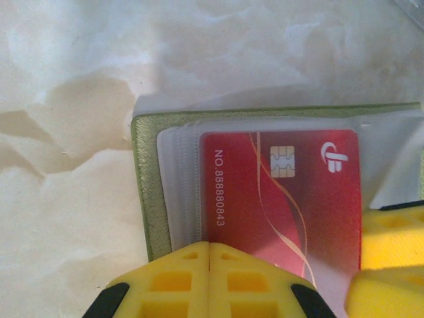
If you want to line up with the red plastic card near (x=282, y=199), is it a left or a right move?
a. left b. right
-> b
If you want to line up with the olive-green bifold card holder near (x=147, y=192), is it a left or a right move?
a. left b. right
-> a
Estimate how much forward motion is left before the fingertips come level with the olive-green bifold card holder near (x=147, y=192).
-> 0.6 cm
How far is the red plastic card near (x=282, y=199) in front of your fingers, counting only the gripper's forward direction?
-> 0.5 cm
